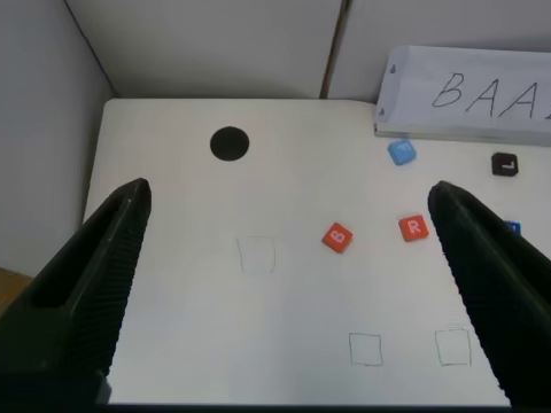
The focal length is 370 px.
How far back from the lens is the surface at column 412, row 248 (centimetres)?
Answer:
51.3 centimetres.
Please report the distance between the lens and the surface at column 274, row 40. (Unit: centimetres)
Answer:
48.3 centimetres.
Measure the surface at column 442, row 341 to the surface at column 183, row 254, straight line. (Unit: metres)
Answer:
0.351 metres.
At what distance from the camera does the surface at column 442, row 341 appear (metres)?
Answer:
0.474 metres.
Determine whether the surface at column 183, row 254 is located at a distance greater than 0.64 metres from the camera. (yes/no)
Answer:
No.
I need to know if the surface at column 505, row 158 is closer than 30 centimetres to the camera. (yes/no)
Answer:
No.
